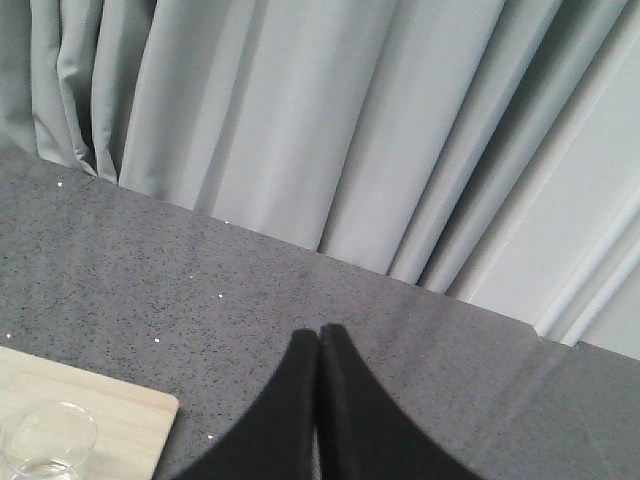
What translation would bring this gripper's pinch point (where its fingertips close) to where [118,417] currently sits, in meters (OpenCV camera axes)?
(-0.152, 0.107, 0.247)

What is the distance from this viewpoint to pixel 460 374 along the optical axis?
59.2cm

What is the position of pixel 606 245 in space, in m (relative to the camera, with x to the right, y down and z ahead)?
(0.384, 0.021, 0.670)

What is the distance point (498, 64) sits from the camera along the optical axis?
23.56 inches

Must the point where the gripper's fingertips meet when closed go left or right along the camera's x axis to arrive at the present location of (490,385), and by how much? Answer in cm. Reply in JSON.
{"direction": "right", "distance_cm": 20.1}

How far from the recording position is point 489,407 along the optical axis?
1.835ft

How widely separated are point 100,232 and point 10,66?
0.24 m

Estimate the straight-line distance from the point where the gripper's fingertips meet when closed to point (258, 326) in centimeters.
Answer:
43.0

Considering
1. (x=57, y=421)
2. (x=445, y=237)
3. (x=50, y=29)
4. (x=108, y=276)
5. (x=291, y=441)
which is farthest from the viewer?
(x=445, y=237)

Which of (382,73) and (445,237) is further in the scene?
(445,237)

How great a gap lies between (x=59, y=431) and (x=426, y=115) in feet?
1.68

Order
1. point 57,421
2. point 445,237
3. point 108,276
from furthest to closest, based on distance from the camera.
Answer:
point 445,237 → point 108,276 → point 57,421

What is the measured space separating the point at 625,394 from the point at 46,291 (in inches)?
29.05

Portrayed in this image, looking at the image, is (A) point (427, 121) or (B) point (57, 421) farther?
(A) point (427, 121)

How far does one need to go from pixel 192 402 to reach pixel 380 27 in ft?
1.52

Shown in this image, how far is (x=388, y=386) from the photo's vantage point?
52.8cm

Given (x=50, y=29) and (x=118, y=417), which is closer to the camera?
(x=118, y=417)

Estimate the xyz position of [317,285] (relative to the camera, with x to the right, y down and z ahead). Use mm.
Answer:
(-8, 73, 645)

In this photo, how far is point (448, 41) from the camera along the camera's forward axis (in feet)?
1.94

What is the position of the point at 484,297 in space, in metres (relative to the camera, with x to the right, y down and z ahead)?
(0.243, 0.102, 0.742)

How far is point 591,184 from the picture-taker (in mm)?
649

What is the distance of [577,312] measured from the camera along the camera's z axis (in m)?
0.73

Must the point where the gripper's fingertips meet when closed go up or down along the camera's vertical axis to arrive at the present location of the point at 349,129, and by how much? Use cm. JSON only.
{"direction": "up", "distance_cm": 16.4}

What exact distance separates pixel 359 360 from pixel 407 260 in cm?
64.0

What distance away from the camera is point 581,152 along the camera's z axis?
0.63 meters

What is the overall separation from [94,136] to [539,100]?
567 mm

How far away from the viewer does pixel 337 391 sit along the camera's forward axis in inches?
3.31
